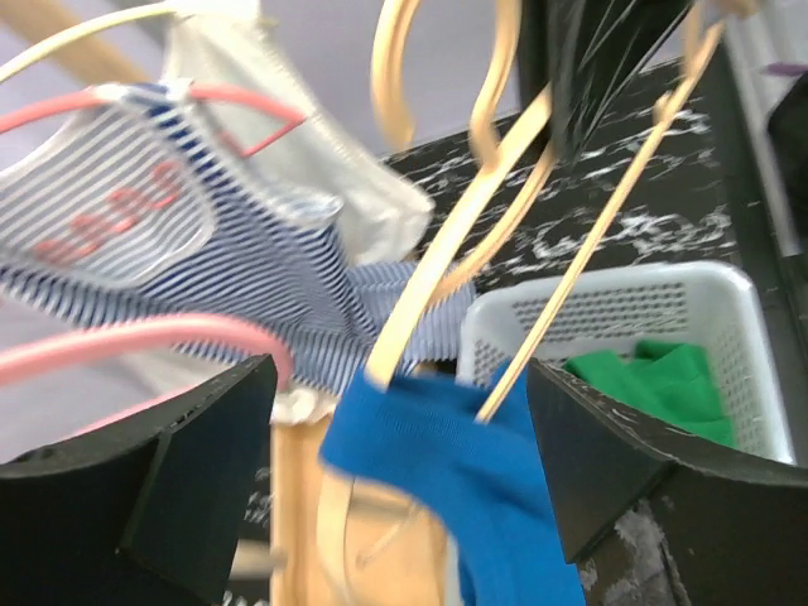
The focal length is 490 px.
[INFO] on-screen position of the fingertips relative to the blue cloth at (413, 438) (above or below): above
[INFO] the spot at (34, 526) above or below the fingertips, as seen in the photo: below
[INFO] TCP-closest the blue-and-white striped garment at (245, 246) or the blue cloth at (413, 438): the blue cloth
